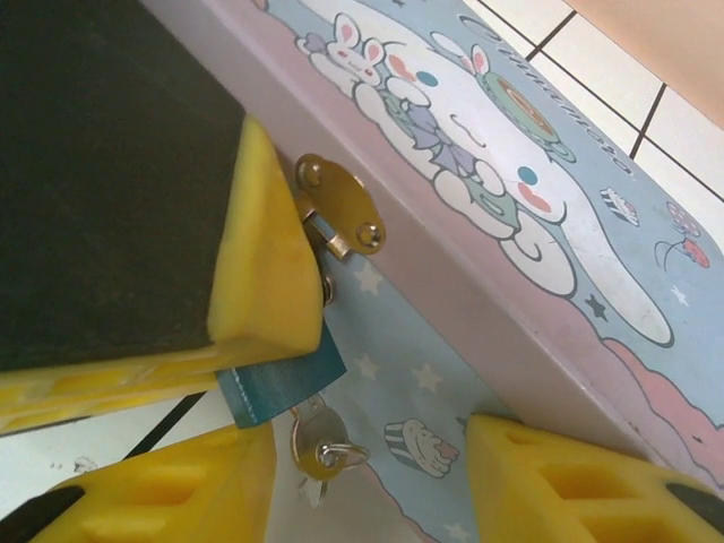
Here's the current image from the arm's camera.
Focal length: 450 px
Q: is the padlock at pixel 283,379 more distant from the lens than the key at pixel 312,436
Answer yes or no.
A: no
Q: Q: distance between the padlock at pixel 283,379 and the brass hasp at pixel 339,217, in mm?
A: 31 millimetres
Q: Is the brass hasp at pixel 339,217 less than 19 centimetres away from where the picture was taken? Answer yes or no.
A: yes
